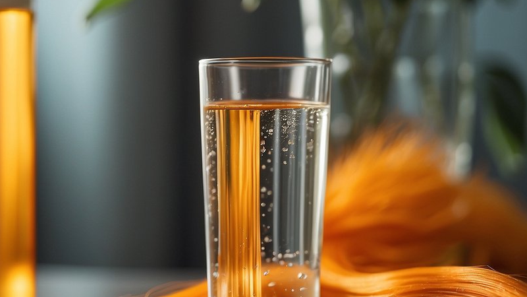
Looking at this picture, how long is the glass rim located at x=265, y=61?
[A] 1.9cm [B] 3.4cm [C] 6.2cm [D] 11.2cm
[C]
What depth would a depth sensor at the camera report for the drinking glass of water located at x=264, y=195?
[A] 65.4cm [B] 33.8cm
[A]
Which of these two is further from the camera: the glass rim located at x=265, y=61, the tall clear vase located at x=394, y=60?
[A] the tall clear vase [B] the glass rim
[A]
